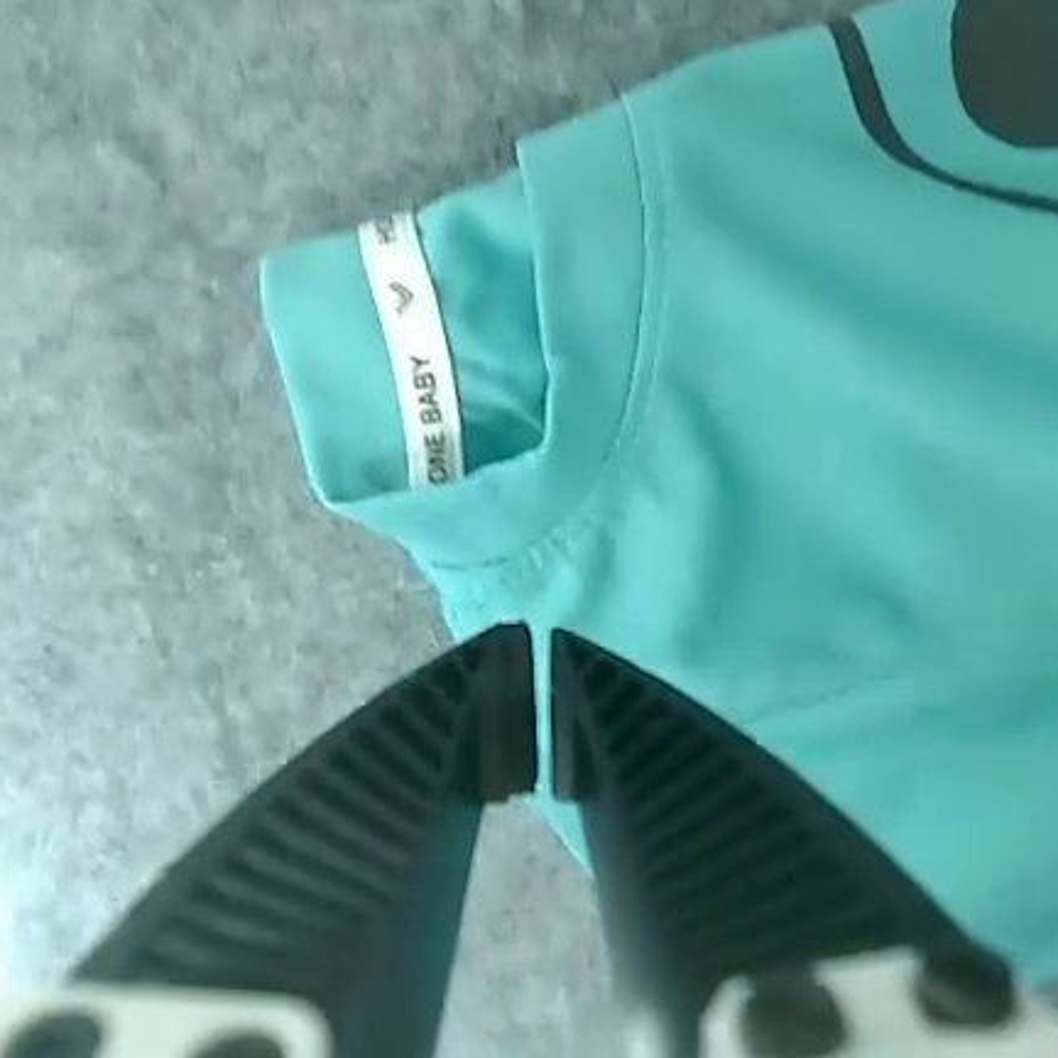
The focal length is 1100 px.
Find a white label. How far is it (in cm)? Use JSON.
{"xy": [410, 351], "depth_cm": 19.3}
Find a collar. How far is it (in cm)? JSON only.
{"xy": [554, 373], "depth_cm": 19.5}
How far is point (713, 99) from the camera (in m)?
0.194
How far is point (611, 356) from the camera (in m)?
0.198
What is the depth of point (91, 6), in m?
0.204
